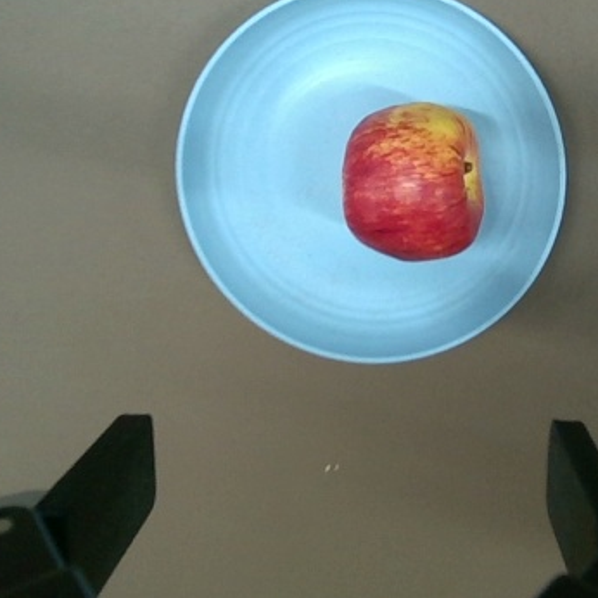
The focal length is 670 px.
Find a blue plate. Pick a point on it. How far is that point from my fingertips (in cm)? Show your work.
Where the fingertips would meet: pixel (352, 459), depth ≈ 16.4 cm
Blue plate: pixel (337, 52), depth ≈ 34.2 cm
Ahead = object depth - fingertip depth = 34.2 - 16.4 = 17.8 cm
Right of the fingertips ≈ -1.9 cm
Down from the fingertips ≈ -14.1 cm
Distance = √(ahead² + right² + down²) = √(17.8² + (-1.9)² + (-14.1)²) = 22.8 cm
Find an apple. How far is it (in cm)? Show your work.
Location: (413, 199)
Edges: (413, 104), (413, 260)
Apparent size = 260 - 104 = 156 px
True size ≈ 6.9 cm
Depth = focal length × true size / apparent size = 670 × 6.9 / 156 = 29.6 cm
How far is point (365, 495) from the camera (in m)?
0.418
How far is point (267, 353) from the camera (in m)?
0.399
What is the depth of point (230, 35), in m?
0.354
